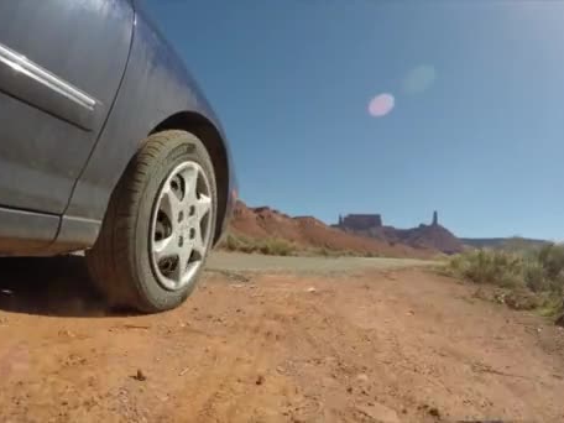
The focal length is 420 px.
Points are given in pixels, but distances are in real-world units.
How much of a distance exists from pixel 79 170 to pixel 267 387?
39.9 inches

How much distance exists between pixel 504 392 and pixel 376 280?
264 centimetres

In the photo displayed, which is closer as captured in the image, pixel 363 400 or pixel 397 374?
pixel 363 400

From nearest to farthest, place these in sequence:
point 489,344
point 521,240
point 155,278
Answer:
point 155,278, point 489,344, point 521,240

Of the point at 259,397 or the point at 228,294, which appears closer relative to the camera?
the point at 259,397

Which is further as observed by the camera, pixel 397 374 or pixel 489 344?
pixel 489 344

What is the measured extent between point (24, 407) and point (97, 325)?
0.61 meters

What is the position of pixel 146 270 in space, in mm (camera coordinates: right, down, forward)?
(-597, 259, 1812)

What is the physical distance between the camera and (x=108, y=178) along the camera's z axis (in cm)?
164

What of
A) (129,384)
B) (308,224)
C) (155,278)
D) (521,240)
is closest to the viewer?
(129,384)

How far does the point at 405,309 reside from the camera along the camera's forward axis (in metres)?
2.81

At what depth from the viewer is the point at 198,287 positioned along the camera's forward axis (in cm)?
276

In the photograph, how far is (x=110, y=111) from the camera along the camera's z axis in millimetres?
1574

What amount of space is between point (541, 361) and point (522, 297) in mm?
1885

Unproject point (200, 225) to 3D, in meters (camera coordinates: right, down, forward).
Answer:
(-0.46, 0.08, 2.36)

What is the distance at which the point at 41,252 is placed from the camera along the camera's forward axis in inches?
60.1

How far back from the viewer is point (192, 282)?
2.22 metres

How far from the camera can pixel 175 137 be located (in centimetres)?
201

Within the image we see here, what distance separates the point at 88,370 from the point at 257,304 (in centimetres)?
123

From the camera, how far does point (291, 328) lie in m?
1.99

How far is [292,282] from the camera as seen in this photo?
11.4ft

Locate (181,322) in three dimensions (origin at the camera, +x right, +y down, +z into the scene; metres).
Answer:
(-0.46, 0.50, 1.88)

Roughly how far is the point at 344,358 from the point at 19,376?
3.75ft
